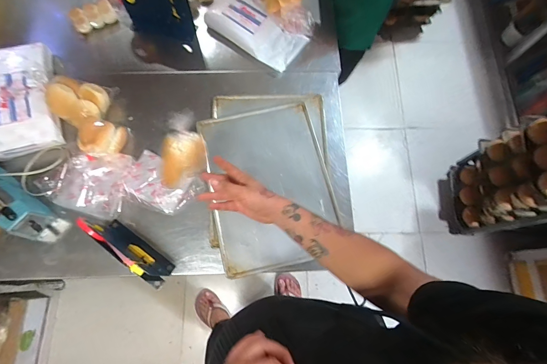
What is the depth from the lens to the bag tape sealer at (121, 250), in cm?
71.3
